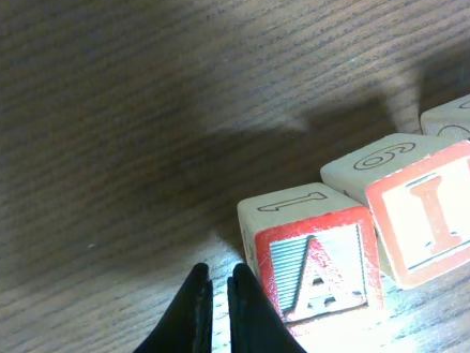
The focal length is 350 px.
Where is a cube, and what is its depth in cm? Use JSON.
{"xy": [413, 175], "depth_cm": 8.4}
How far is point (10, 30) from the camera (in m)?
0.099
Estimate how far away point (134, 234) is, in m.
0.110
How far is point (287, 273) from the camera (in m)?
0.084
